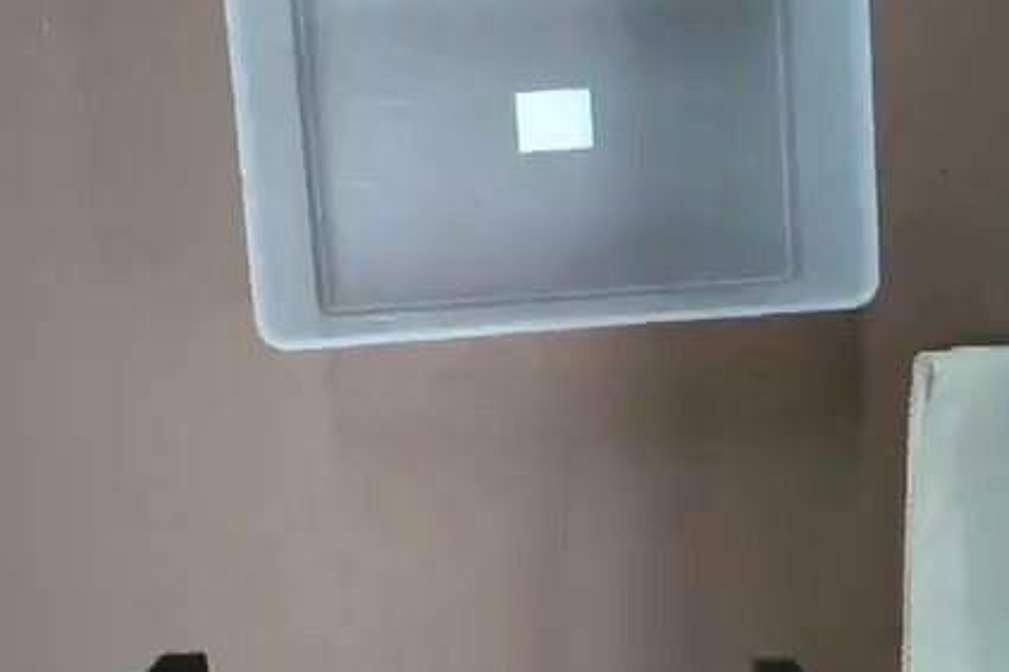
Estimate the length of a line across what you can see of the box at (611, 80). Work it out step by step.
True span ≈ 32.7 cm
Endpoints: (235, 109), (872, 61)
Apparent span = √((872 − 235)² + (109 − 61)²) = 639 px
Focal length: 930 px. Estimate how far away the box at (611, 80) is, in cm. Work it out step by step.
Depth = focal length × true span / apparent span = 930 × 32.7 / 639 = 47.6 cm
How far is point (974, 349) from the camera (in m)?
0.581
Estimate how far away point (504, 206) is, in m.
0.574
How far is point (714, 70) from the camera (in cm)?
56.9
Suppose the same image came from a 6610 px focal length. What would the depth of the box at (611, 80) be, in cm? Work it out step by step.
Depth = focal length × true span / apparent span = 6610 × 32.7 / 639 = 338.3 cm
